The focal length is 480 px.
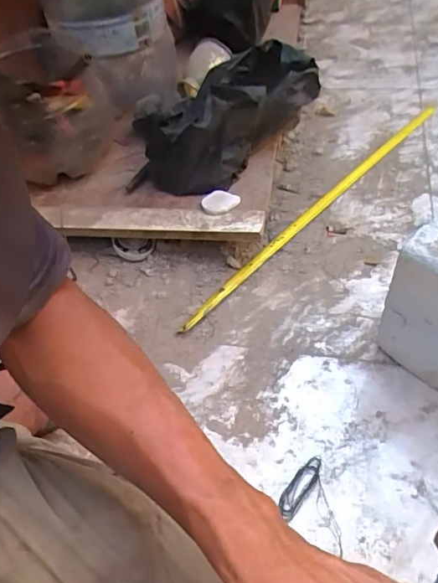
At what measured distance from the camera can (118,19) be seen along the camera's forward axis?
0.849 m

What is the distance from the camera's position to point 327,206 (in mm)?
905

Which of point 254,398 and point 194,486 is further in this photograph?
point 254,398

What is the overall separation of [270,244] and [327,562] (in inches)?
23.99

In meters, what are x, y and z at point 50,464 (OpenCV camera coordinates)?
(-0.143, 0.147, 0.396)

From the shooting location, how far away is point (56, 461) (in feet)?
1.336

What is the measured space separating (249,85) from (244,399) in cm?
48.6

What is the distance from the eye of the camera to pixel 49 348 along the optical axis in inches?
12.39

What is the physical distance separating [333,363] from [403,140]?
0.616 metres

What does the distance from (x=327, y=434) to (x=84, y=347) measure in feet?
1.308

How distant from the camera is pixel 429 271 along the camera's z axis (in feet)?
1.731

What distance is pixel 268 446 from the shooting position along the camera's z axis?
1.983ft

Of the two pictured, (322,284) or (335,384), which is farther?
(322,284)

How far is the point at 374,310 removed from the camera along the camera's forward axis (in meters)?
0.737

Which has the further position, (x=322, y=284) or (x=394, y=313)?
(x=322, y=284)

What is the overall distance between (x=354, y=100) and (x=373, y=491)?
3.061 ft

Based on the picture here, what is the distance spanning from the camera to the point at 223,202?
783 millimetres

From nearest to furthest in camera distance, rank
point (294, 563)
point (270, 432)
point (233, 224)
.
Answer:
1. point (294, 563)
2. point (270, 432)
3. point (233, 224)

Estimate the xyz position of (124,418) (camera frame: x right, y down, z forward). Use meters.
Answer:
(-0.059, 0.079, 0.294)

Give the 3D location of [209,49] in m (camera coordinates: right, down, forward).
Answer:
(-0.018, -0.455, 0.946)

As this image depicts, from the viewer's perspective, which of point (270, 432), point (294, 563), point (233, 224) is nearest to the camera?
point (294, 563)

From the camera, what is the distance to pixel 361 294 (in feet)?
2.510

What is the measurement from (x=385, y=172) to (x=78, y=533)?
86.3 centimetres
